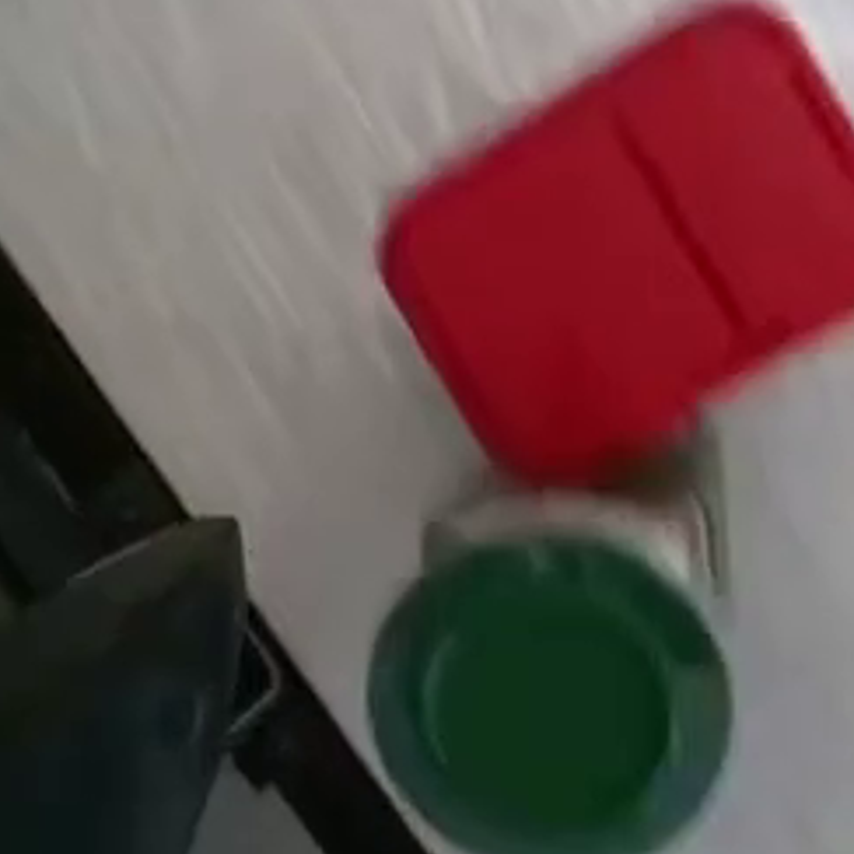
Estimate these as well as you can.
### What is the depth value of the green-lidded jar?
14.6 centimetres

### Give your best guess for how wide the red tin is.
4.7 centimetres

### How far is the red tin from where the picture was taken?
16.0 centimetres

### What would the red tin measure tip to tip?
6.9 centimetres

